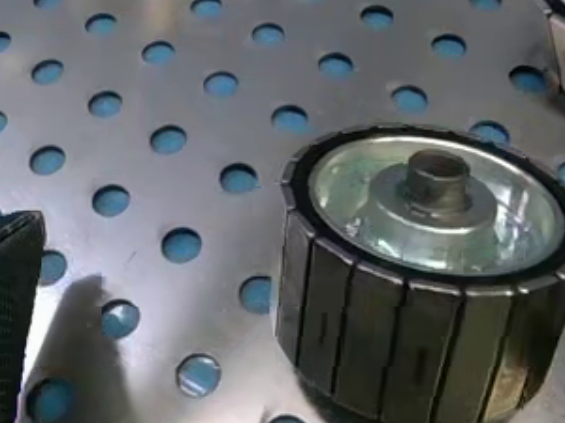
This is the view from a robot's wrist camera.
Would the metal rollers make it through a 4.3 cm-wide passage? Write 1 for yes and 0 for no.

1

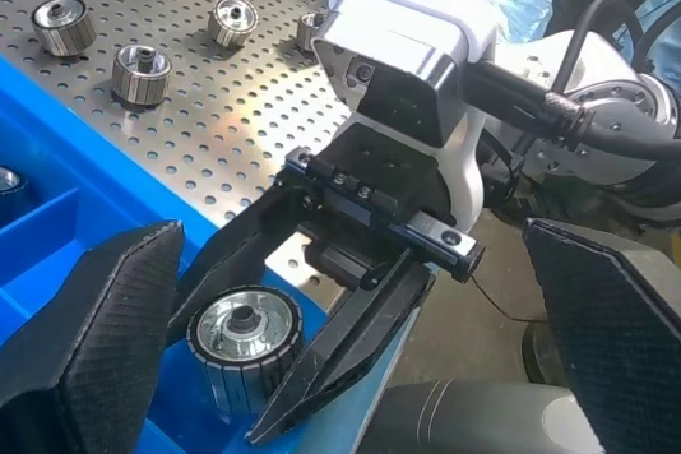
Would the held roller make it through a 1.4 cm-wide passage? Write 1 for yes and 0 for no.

0

